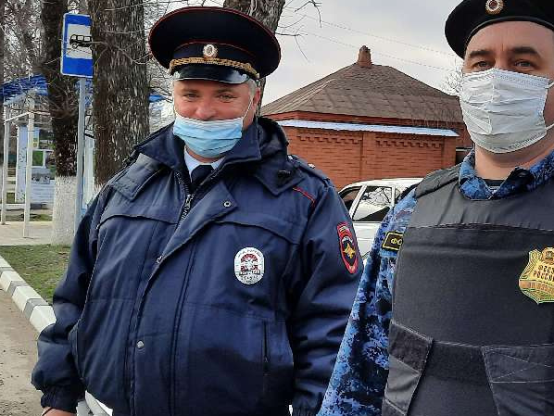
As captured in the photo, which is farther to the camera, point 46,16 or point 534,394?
point 46,16

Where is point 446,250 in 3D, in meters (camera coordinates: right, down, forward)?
(0.35, 0.09, 1.60)

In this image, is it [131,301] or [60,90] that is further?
[60,90]

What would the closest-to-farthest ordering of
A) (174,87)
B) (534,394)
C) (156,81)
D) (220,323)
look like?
(534,394)
(220,323)
(174,87)
(156,81)

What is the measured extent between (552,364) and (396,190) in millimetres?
5770

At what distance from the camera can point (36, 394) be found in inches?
244

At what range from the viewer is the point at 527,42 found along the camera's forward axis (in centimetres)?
166

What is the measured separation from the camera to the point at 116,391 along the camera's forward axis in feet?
7.45

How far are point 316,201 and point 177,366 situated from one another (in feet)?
2.04

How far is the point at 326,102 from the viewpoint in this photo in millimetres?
25743

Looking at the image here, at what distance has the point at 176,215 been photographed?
2.37m

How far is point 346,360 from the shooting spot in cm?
181

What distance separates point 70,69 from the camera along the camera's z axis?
289 inches

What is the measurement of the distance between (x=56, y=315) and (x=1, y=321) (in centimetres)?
683

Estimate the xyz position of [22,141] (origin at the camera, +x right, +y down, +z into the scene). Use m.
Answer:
(-7.67, -2.07, 24.96)

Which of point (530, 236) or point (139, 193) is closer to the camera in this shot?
point (530, 236)

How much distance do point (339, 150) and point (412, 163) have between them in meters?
2.95

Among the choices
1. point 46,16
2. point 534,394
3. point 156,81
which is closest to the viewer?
point 534,394

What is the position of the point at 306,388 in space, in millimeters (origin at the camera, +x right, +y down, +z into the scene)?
(84, 492, 2160)

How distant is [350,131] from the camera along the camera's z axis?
84.4ft

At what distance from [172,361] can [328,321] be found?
0.43 meters

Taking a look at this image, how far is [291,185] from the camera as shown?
7.83 feet

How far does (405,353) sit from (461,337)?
0.15m
